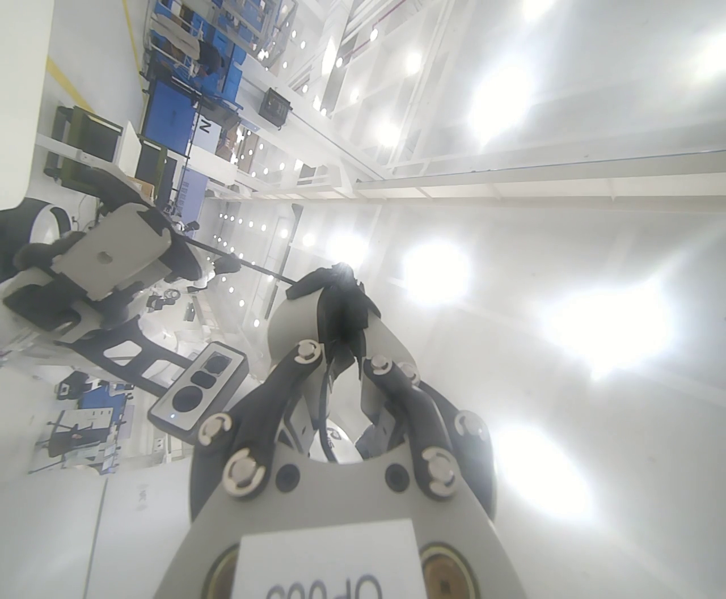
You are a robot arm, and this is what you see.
> For this image, determine the depth of the spot at column 254, row 282. Round it.
6.4 m.
> In terms of distance to the camera, which is greater: the spot at column 481, row 493 or the spot at column 568, row 290?
The spot at column 568, row 290.
> between the spot at column 606, row 532 and the spot at column 281, row 459 which is further from camera
The spot at column 606, row 532.
> What's the range from the camera to the spot at column 642, row 180? Round it.
1.4 m.
> Find out if the spot at column 198, row 449 is farther than 0.03 m from the camera
Yes.
